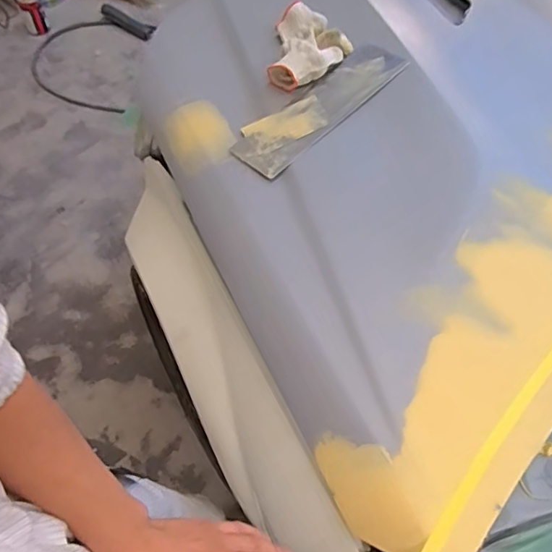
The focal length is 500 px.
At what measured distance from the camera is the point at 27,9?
1.942 m

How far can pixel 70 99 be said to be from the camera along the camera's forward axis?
189.5 cm

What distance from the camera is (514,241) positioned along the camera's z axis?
2.203 feet

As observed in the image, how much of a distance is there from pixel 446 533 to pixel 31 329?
1.337 meters

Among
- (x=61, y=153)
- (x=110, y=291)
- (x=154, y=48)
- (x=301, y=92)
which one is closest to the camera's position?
(x=301, y=92)

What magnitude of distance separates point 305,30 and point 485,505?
2.470 ft

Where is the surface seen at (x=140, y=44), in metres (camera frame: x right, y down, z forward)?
(-0.488, -0.837, 1.904)

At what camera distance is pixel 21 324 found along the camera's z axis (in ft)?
4.926

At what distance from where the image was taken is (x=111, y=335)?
151.9 centimetres

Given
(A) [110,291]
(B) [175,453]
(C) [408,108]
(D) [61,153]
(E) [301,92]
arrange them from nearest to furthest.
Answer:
1. (C) [408,108]
2. (E) [301,92]
3. (B) [175,453]
4. (A) [110,291]
5. (D) [61,153]

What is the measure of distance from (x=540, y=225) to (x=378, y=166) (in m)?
0.237

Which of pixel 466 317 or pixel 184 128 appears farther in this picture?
pixel 184 128

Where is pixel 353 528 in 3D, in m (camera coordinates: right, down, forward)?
(0.090, 0.293, 0.566)

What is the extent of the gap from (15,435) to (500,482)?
18.55 inches

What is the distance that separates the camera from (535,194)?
70.4cm

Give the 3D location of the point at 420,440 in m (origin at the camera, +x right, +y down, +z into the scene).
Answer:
(0.162, 0.184, 0.550)

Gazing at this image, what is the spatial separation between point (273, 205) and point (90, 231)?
1126 millimetres

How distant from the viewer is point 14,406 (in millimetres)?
360

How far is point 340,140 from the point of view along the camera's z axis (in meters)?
0.765

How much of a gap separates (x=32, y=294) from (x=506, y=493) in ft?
4.664

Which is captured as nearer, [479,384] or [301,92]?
[479,384]

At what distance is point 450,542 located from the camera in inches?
19.78

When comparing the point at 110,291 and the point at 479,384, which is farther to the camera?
the point at 110,291
